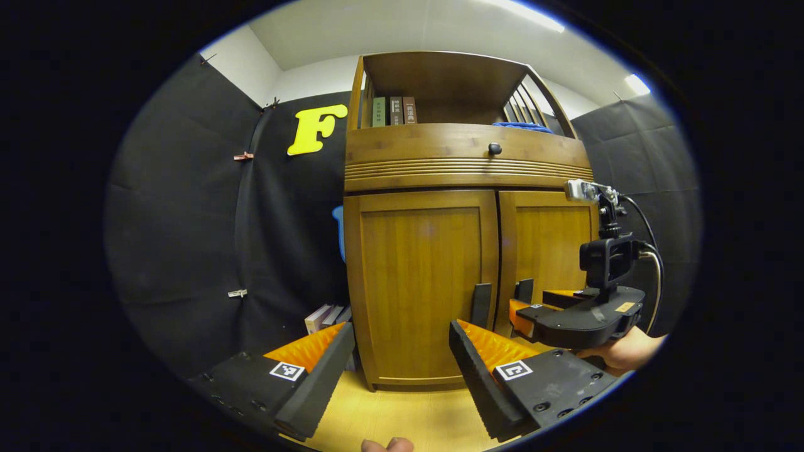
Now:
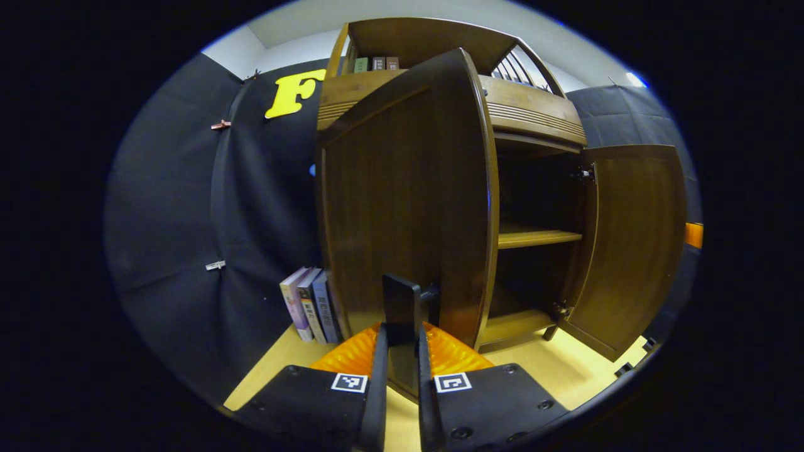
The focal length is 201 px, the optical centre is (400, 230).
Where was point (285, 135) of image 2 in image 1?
[307, 173]
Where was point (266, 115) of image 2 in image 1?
[288, 152]
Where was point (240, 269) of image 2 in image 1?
[261, 299]
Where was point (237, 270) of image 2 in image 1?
[258, 300]
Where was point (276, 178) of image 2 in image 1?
[300, 217]
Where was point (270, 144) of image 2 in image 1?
[292, 181]
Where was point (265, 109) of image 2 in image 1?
[287, 145]
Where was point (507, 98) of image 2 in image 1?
[519, 151]
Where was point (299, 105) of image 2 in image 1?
[320, 144]
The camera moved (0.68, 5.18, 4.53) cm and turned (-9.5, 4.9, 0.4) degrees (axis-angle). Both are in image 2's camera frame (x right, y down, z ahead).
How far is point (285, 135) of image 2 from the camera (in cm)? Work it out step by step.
Same point in image 1: (307, 173)
Lens distortion: too large to triangulate
Depth ≈ 64.7 cm
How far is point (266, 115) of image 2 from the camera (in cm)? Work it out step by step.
Same point in image 1: (288, 152)
Lens distortion: too large to triangulate
Depth ≈ 60.4 cm
